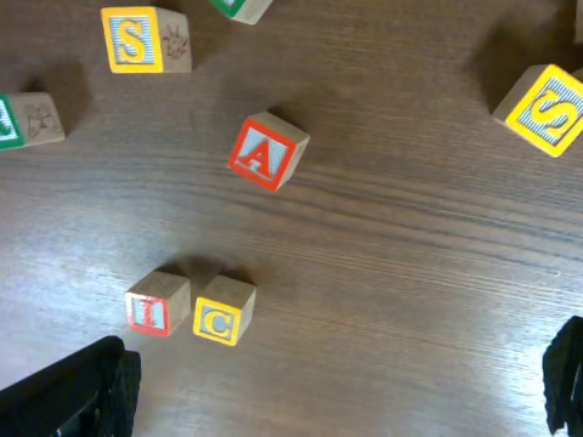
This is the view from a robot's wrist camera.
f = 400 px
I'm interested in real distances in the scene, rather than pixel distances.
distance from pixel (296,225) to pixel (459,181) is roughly 0.101 metres
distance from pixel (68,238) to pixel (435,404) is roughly 0.291 metres
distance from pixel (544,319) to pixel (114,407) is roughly 0.239 metres
